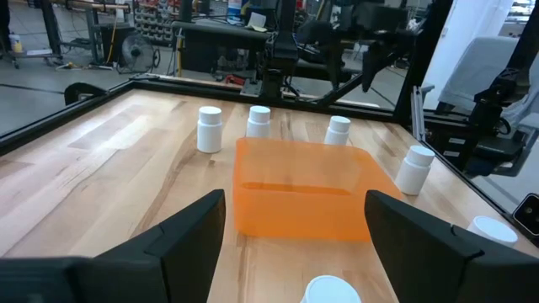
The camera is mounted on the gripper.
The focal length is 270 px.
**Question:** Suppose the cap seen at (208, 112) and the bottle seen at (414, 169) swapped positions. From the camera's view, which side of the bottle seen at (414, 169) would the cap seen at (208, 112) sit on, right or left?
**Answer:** Right.

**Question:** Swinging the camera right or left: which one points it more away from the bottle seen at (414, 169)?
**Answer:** Left.

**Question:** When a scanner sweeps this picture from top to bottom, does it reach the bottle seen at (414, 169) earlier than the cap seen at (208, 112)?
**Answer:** No.

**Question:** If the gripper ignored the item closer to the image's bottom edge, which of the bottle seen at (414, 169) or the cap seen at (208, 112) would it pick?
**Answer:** The cap.

